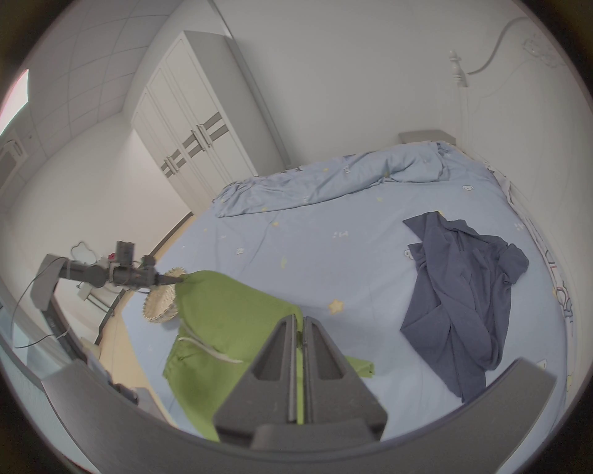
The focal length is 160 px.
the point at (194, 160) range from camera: 1.43 meters
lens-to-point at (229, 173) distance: 1.43 meters
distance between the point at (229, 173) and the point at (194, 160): 0.49 meters
